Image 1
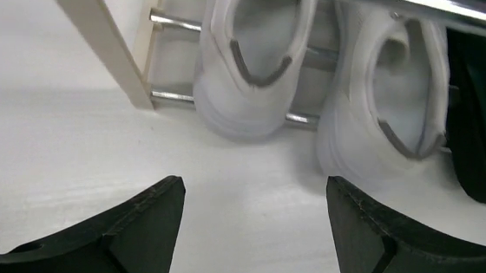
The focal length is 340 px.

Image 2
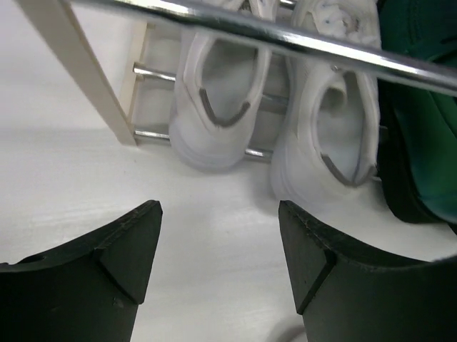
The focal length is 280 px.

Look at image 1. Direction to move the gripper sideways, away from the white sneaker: left.
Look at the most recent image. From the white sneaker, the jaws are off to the left as seen in the photo.
